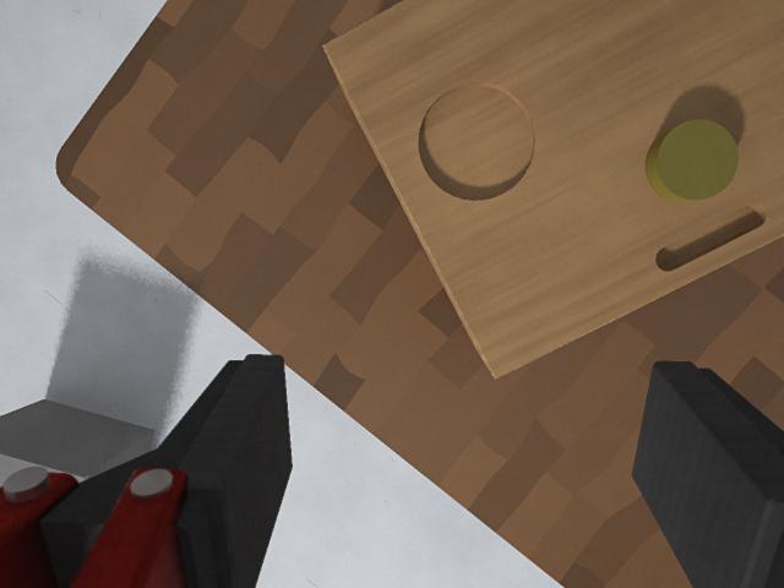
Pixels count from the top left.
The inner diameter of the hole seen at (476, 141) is 4.2 cm.
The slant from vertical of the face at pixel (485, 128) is 90°.
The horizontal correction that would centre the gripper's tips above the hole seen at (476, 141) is 7.2 cm.
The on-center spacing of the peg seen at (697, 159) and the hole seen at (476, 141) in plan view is 7.4 cm.
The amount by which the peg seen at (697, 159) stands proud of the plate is 1.0 cm.
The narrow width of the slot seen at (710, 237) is 0.9 cm.
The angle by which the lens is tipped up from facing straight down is 5°.
